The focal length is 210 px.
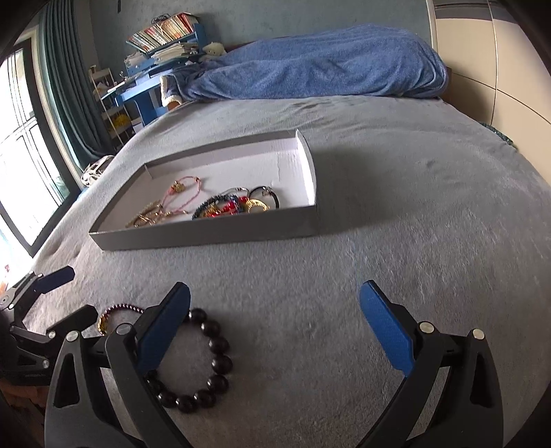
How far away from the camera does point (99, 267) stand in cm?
20.7

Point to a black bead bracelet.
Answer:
(217,348)

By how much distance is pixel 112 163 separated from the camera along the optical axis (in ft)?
1.664

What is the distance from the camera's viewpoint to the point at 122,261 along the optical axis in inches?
8.22

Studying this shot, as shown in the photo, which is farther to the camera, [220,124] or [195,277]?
[220,124]

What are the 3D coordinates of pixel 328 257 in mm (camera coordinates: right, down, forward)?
(47, 27, 175)

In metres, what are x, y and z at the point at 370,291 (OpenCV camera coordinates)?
(0.051, 0.034, 0.099)

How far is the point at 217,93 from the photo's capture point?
0.832 m

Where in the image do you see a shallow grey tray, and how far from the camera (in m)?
(207, 234), 0.194 m

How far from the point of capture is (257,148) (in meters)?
0.323

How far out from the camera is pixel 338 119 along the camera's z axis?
44.1 cm

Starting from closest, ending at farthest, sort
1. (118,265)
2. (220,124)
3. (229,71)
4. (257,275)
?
(257,275) < (118,265) < (220,124) < (229,71)

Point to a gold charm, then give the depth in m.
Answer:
(103, 322), 0.146 m

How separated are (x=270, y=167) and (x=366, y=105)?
0.477 metres

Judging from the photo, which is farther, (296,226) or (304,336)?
(296,226)

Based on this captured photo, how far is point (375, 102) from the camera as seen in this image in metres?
0.569

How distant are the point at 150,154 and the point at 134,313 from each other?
471mm

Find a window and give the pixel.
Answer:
[21, 155]

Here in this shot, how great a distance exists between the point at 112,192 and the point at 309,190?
41.4 centimetres

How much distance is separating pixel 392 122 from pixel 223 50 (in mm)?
1488

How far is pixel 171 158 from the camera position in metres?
0.334
